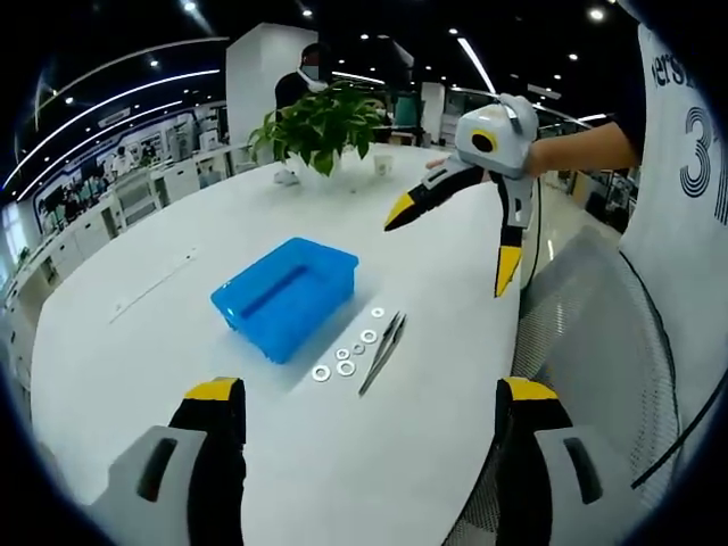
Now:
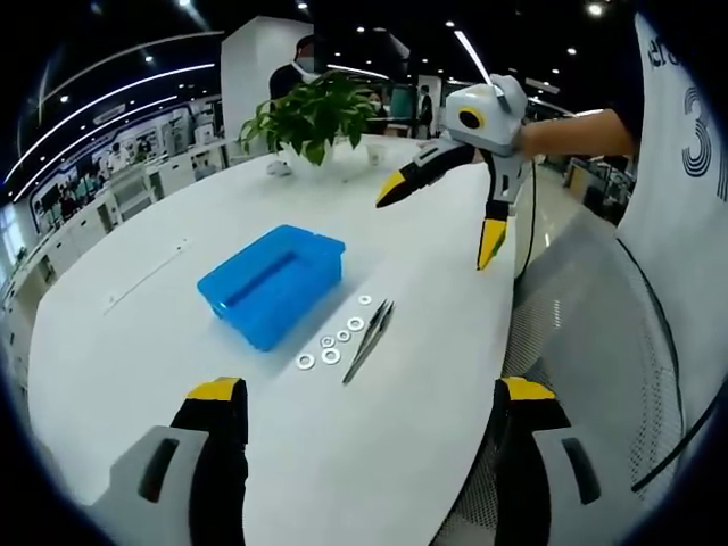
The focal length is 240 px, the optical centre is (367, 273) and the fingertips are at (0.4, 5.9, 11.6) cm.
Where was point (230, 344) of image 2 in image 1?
[244, 356]
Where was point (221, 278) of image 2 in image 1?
[234, 290]
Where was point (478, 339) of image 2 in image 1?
[486, 356]
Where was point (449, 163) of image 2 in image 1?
[458, 184]
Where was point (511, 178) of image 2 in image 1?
[523, 201]
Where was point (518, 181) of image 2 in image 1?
[529, 204]
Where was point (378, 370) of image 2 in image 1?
[392, 382]
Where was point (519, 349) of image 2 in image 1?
[524, 358]
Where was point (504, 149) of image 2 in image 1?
[515, 172]
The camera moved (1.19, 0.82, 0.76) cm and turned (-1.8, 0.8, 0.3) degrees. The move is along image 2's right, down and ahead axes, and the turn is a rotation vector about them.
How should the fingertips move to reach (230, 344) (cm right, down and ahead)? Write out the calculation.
Same point in image 1: (244, 356)
Lens distortion: too large to triangulate
Estimated depth ≈ 23.8 cm
Right of the camera ≈ -16.0 cm
Down from the camera ≈ 8.2 cm
From the fingertips = (right, down, depth) − fingertips = (-16.0, 8.2, 23.8) − (0.4, 5.9, 11.6) = (-16.4, 2.3, 12.2) cm
Would the fingertips close on that exact spot? no
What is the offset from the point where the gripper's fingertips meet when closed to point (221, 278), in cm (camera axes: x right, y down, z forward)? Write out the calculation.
Same point in image 1: (234, 290)
Lens distortion: too large to triangulate
Estimated depth ≈ 26.9 cm
Right of the camera ≈ -19.0 cm
Down from the camera ≈ 0.6 cm
From the fingertips = (right, down, depth) − fingertips = (-19.0, 0.6, 26.9) − (0.4, 5.9, 11.6) = (-19.4, -5.3, 15.3) cm
Would the fingertips close on that exact spot? no
